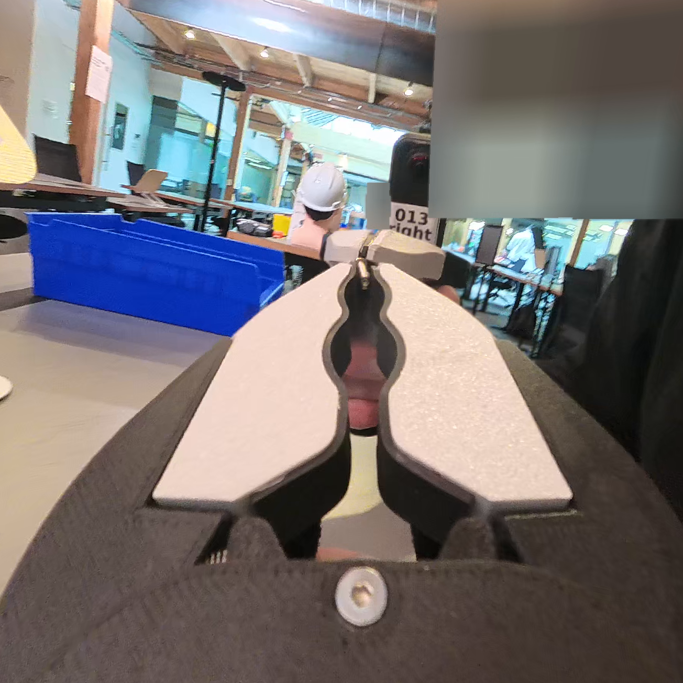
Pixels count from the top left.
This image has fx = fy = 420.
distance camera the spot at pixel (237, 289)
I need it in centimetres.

53.1 centimetres

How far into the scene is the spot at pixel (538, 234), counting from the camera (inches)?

174.0 inches

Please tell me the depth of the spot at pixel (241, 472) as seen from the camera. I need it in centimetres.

7.0 centimetres

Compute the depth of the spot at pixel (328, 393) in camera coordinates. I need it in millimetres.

82 millimetres

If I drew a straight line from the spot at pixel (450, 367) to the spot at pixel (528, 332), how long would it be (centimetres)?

511.2 centimetres

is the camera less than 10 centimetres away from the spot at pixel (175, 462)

yep

